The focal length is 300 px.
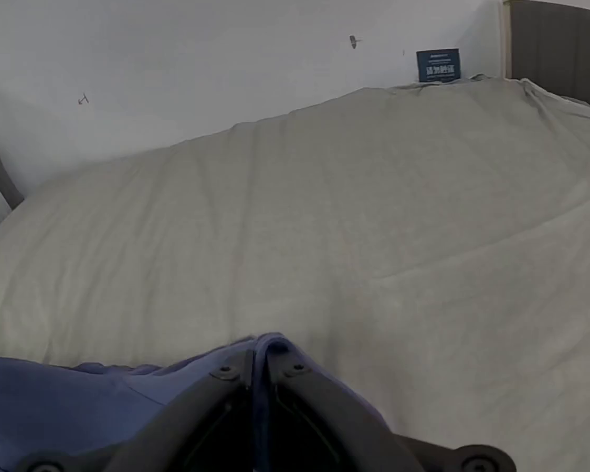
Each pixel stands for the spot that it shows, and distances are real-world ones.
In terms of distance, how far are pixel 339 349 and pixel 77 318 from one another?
38.2 centimetres

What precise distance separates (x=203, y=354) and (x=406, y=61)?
1.046 m

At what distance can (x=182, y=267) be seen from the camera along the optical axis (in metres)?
0.415

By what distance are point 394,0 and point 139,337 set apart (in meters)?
1.111

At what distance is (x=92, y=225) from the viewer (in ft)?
1.883

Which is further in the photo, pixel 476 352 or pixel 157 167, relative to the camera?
pixel 157 167

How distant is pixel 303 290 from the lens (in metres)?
0.349

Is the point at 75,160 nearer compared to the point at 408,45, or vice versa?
the point at 408,45

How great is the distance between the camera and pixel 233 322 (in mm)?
331

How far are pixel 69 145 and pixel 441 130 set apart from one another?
1.290 meters

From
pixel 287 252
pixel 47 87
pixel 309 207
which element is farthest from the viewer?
pixel 47 87

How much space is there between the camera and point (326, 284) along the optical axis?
0.349 m

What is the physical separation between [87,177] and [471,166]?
1104mm

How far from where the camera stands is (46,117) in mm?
848

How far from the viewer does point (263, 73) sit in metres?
0.874

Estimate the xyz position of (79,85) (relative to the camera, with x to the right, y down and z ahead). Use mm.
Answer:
(-775, -549, 800)

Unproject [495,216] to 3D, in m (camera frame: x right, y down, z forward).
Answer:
(0.286, -0.024, 0.365)

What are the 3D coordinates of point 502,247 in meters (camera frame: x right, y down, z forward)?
(0.266, 0.017, 0.326)

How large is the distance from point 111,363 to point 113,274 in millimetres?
175

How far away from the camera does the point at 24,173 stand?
980mm

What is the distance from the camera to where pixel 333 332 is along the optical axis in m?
0.301

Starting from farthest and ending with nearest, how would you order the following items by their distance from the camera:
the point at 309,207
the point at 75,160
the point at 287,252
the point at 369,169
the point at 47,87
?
the point at 75,160, the point at 47,87, the point at 369,169, the point at 309,207, the point at 287,252

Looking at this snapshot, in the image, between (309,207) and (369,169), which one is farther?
(369,169)
